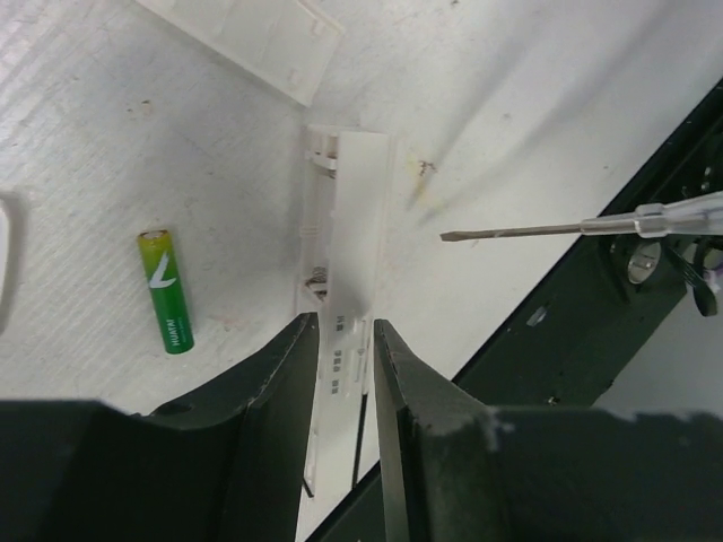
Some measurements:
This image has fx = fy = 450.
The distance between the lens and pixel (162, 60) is 129 mm.
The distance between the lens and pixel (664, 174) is 262 mm.
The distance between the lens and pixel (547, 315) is 263 mm.
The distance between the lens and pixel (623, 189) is 255 mm.
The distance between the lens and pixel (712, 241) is 289 mm.
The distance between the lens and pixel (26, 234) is 128 mm.
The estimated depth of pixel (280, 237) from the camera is 166 mm.
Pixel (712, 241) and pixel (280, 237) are 289 mm apart.
